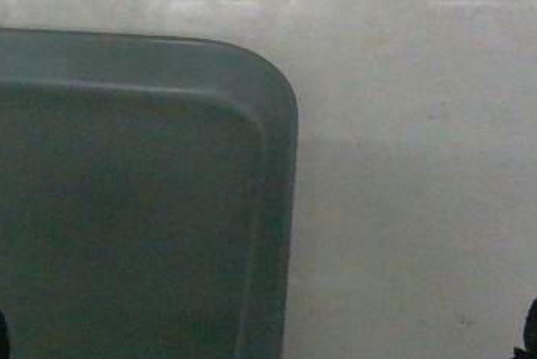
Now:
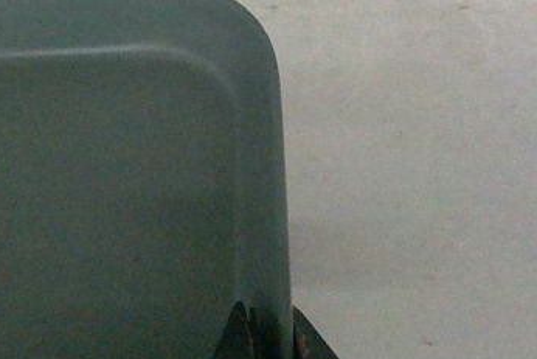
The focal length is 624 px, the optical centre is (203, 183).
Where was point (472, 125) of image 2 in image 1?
[525, 100]
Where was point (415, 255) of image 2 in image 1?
[455, 230]
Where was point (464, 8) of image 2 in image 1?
out of view
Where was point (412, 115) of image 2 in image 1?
[456, 87]
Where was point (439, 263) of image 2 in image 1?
[484, 240]
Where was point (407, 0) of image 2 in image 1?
out of view
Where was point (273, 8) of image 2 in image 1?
out of view
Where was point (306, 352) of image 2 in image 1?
on the gripper
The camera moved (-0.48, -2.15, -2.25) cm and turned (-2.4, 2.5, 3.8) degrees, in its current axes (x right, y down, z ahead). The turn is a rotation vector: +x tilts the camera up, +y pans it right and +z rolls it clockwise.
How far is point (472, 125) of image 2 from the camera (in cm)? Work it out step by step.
Same point in image 1: (525, 100)
Lens distortion: small
Without the rotation = (525, 100) rotated by (2.4, -2.5, -3.8) degrees = (486, 55)
Parallax in y = 55 − 125 = -70 px
Pixels from centre = 55 − 183 = -128 px
Depth = (focal length × move down − pixels from centre × move ahead) / parallax = (624 × (-2.15) − (-128) × (-2.25)) / (-70) = (-1341.6 − 288) / (-70) = -1629.6 / (-70) = 23.3 cm
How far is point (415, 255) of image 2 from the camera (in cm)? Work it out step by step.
Same point in image 1: (455, 230)
Lens distortion: small
Without the rotation = (455, 230) rotated by (2.4, -2.5, -3.8) degrees = (425, 188)
Parallax in y = 188 − 255 = -67 px
Pixels from centre = 188 − 183 = 5 px
Depth = (focal length × move down − pixels from centre × move ahead) / parallax = (624 × (-2.15) − 5 × (-2.25)) / (-67) = (-1341.6 − (-11.25)) / (-67) = -1330.35 / (-67) = 19.9 cm
